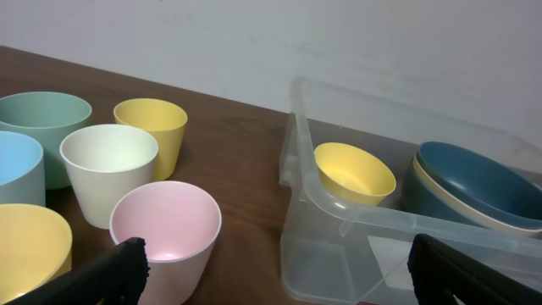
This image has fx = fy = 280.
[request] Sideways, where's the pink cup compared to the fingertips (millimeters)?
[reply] left by 92 millimeters
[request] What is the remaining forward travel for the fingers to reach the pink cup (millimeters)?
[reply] 119 millimeters
